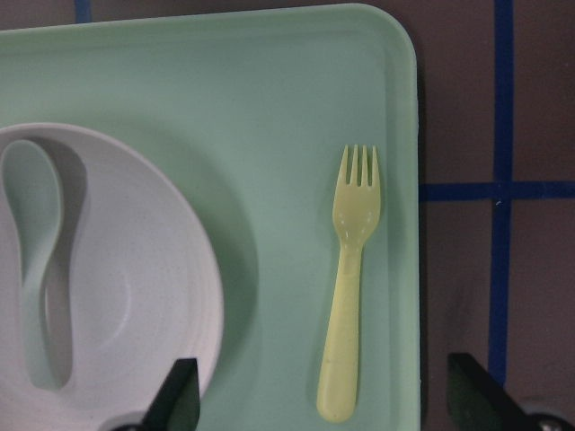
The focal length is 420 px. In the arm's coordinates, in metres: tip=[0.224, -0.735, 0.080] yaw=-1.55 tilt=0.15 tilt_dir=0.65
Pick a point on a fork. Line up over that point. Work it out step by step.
Fork: at (358, 197)
Where the gripper would land: (324, 321)
Gap right in the image ≈ 0.019 m
Gap up in the image ≈ 0.069 m
Image right, in the arm's axes = (cos(yaw), sin(yaw)) = (cos(-1.55), sin(-1.55)) = (0.021, -1.000)
Image up, in the arm's axes = (-sin(yaw), cos(yaw)) = (1.000, 0.021)
Move = gap right × image right + gap up × image up = 0.019 × (0.021, -1.000) + 0.069 × (1.000, 0.021) = (0.069, -0.018) m
Goal = tip + move = (0.224, -0.735) + (0.069, -0.018) = (0.293, -0.753) m
Length of the move = √(0.069² + (-0.018)²) = 0.071 m
Lined up before moving (within 0.02 m)? 0.071 ≥ 0.02, so no
